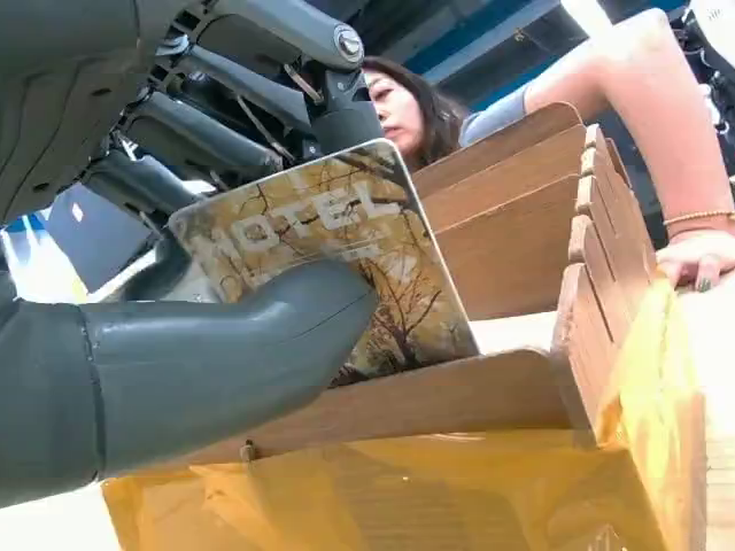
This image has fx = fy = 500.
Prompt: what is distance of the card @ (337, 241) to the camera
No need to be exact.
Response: 11 centimetres

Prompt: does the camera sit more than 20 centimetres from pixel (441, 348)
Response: no

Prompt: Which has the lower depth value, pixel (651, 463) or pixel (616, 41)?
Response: pixel (651, 463)

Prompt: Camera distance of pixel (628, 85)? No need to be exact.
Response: 50 centimetres

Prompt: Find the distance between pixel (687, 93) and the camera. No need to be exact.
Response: 48 centimetres

